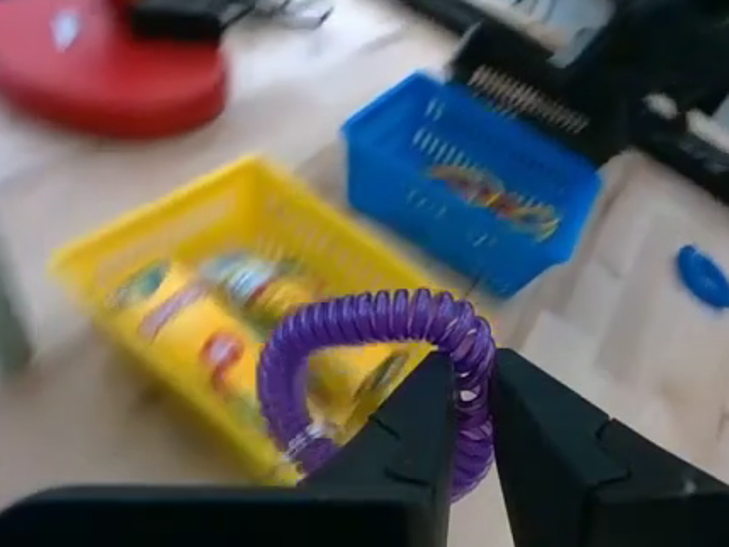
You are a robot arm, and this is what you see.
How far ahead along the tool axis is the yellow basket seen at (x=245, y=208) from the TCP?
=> roughly 7.2 in
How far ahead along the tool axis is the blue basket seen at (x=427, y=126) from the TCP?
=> roughly 12.9 in
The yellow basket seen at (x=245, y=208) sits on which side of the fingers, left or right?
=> left
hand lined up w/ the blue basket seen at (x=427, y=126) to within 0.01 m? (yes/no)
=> no
